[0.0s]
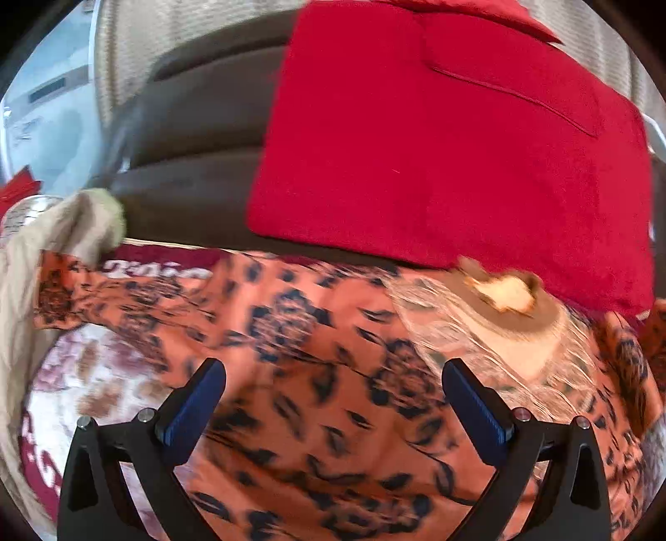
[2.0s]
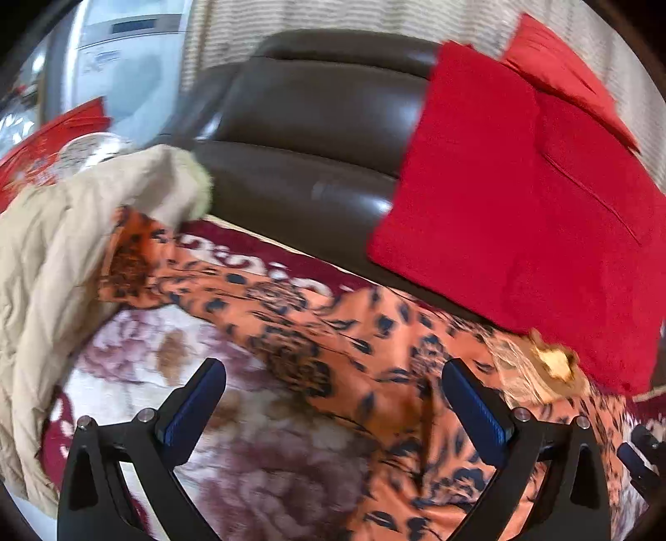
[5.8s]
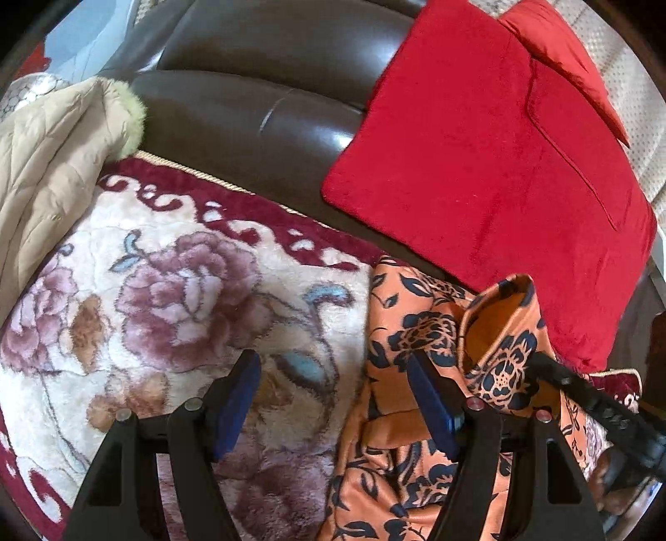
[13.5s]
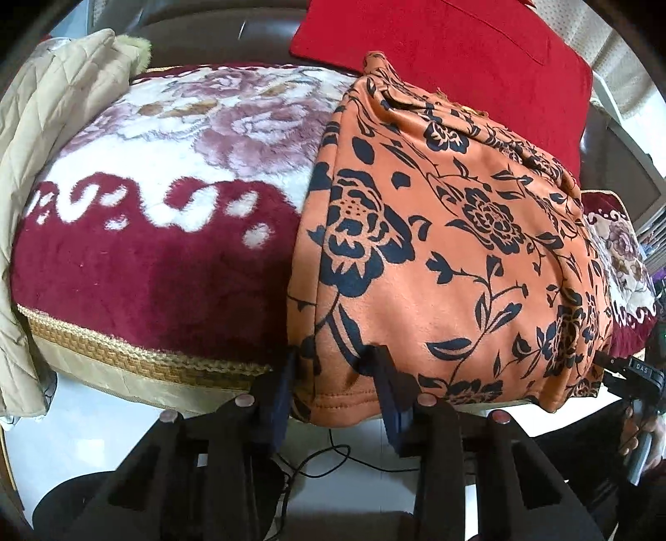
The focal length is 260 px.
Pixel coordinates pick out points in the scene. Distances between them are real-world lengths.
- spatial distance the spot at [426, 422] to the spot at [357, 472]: 25 cm
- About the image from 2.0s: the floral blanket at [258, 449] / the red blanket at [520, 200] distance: 49 cm
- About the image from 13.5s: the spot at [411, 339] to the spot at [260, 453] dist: 8 cm
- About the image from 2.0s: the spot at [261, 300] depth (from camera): 27 cm
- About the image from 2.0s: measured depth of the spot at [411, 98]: 35 cm
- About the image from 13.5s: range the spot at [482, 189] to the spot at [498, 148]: 10 cm
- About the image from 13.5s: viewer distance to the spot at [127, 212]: 11 cm
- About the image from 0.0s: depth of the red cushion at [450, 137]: 29 cm
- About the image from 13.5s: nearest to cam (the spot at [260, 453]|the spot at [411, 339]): the spot at [260, 453]
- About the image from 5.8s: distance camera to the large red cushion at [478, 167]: 29 cm
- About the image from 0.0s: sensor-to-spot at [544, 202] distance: 27 cm
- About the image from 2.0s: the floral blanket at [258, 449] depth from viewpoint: 17 cm
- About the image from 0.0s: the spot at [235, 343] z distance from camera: 19 cm
